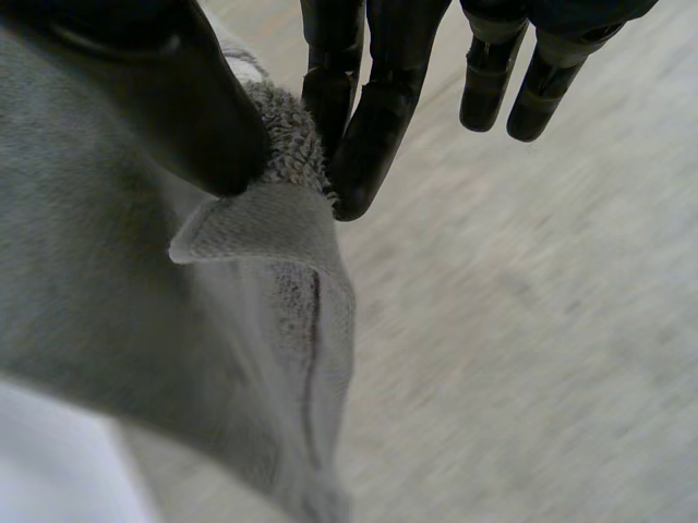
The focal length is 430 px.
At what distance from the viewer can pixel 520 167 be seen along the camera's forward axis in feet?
2.018

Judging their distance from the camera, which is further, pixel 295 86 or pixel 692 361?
pixel 295 86

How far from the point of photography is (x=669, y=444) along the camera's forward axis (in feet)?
1.572

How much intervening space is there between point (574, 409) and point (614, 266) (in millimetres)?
188

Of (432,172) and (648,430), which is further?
(432,172)

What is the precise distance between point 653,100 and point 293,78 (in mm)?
560

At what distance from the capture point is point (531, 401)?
1.712 ft

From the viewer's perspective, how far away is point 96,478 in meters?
0.522

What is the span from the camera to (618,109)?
0.612m

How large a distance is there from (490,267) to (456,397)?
17.7cm

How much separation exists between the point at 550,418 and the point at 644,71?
1.696 feet

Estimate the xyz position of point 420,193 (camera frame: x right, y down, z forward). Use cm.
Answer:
(11.1, -9.6, 63.9)

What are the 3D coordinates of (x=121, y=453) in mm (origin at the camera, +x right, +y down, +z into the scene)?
(-311, 273, 592)

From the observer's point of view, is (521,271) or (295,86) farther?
(295,86)

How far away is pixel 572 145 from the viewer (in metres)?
0.609

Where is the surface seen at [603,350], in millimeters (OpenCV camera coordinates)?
(316, 113, 522)

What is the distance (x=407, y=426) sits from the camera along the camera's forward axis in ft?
1.776

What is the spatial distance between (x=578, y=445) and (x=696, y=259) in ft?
0.890

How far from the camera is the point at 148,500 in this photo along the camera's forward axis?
57.1 centimetres

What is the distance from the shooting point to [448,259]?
0.599 meters

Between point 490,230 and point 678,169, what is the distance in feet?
0.841
